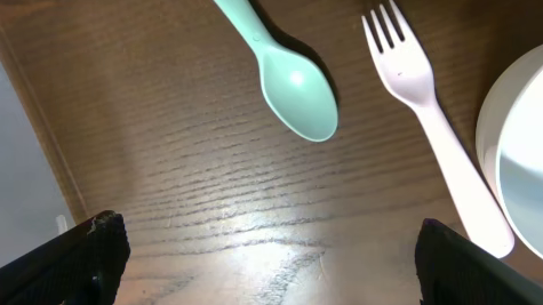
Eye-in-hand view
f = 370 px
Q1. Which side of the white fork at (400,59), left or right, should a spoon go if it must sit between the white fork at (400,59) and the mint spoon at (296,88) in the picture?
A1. left

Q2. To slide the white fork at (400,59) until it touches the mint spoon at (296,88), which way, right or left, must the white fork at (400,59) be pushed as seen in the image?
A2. left

